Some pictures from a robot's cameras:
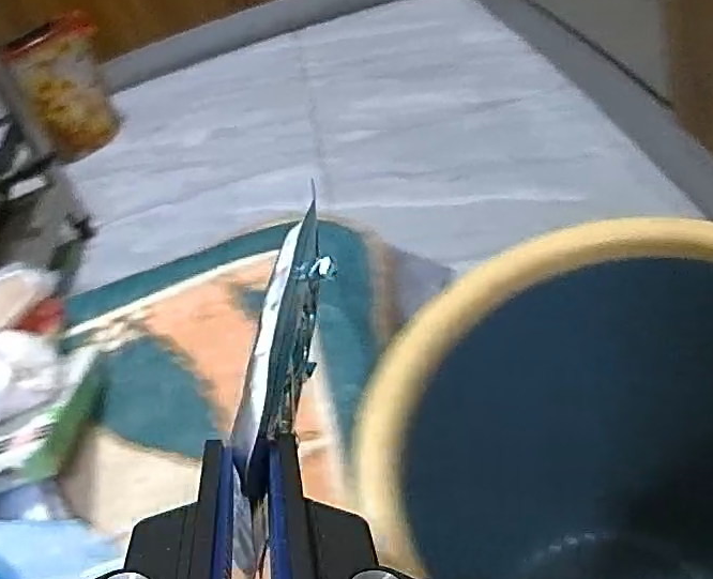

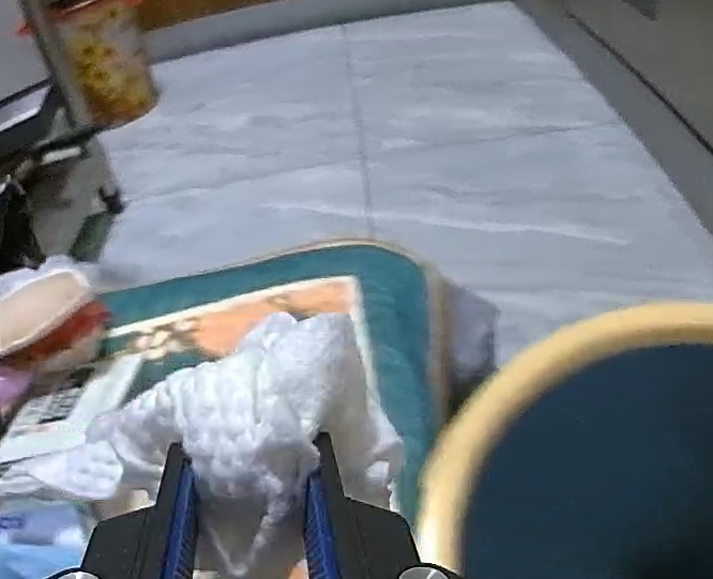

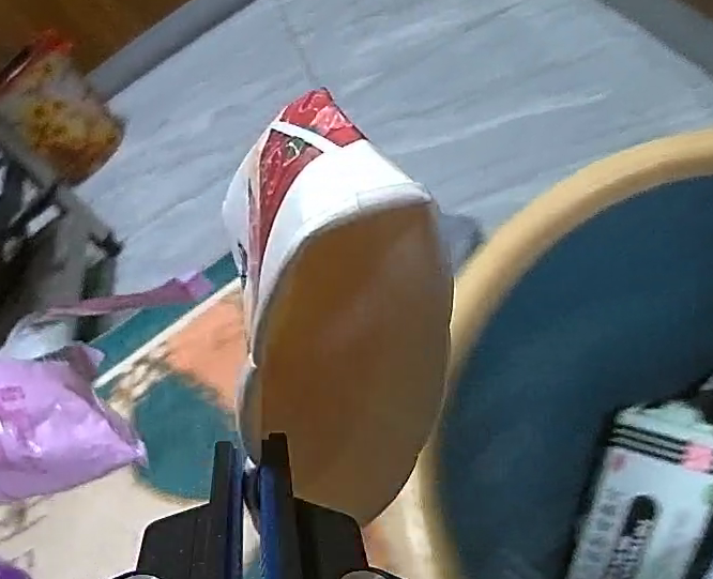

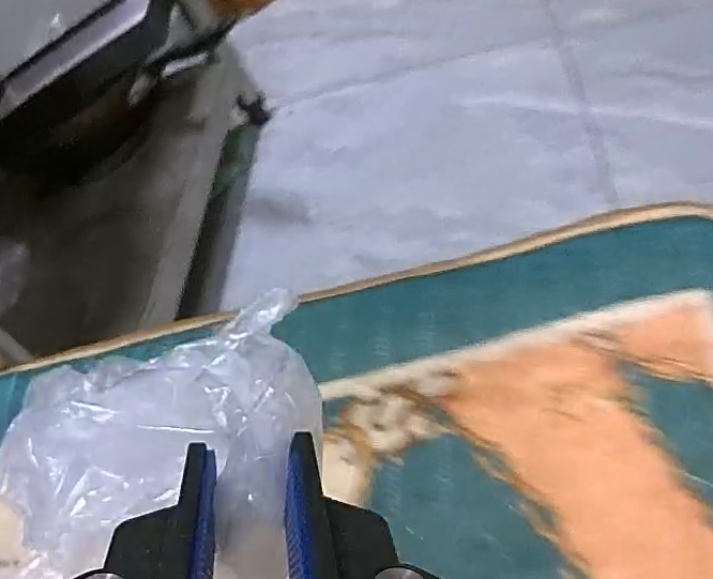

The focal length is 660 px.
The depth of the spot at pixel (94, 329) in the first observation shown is forty-three centimetres.
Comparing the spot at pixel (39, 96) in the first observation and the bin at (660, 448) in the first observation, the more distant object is the spot at pixel (39, 96) in the first observation.
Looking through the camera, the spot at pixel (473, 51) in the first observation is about one hundred twenty-four centimetres away.
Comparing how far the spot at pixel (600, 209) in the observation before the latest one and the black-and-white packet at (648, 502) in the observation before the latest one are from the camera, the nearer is the spot at pixel (600, 209) in the observation before the latest one.
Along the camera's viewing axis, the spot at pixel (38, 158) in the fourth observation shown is seventy-three centimetres out.
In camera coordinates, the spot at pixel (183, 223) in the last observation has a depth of sixty-two centimetres.
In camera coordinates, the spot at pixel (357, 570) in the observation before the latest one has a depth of eight centimetres.
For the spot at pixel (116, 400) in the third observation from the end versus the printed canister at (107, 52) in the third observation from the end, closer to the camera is the spot at pixel (116, 400) in the third observation from the end.
